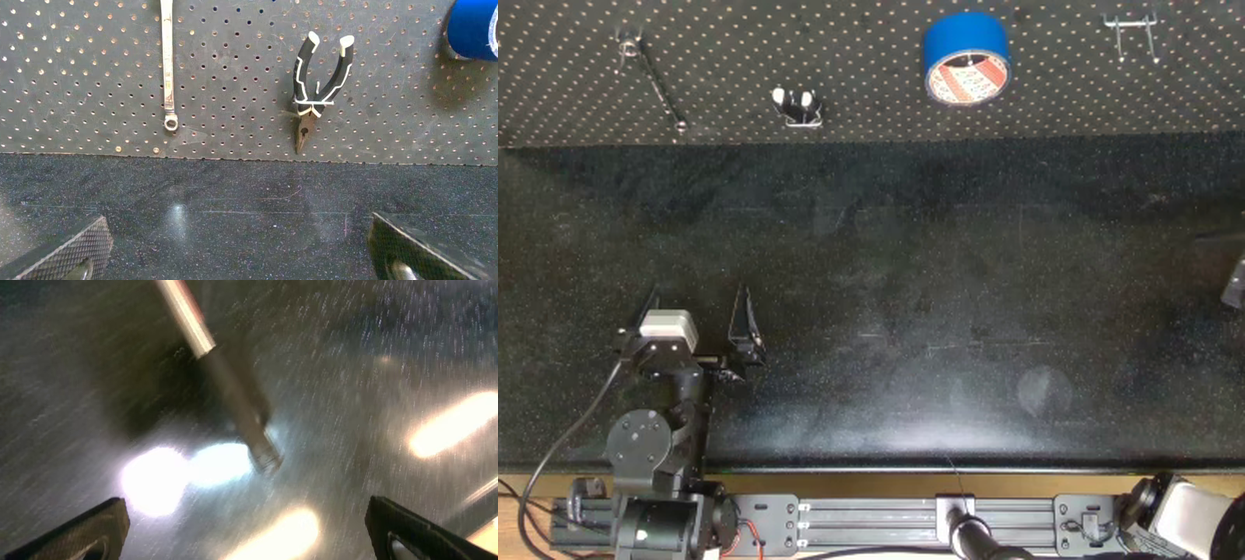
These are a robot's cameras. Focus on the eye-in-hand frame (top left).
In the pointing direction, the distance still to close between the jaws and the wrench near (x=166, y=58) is 0.247 metres.
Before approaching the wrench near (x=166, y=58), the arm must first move 0.094 metres to the left and 0.012 metres up.
